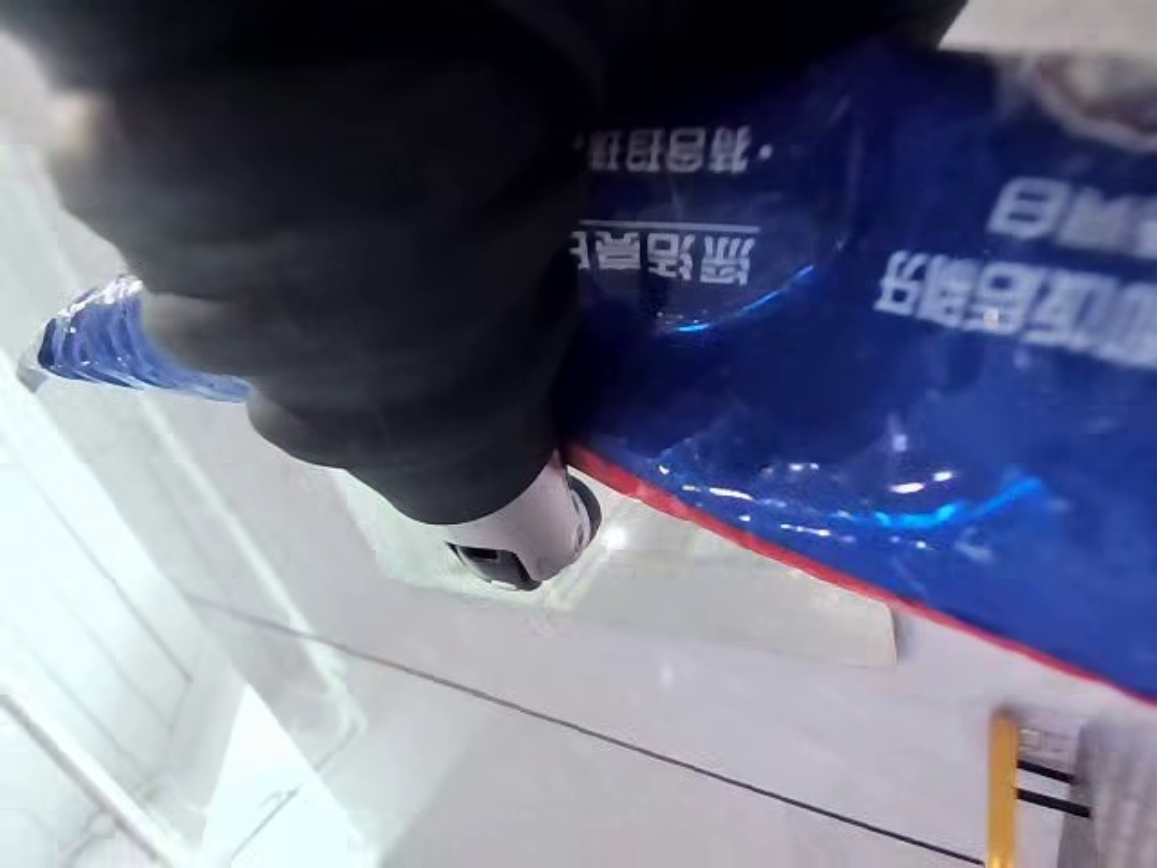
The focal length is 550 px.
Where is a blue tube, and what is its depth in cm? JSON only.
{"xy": [852, 344], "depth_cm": 6.7}
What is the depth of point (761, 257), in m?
0.070
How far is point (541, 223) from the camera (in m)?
0.063
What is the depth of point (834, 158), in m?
0.058
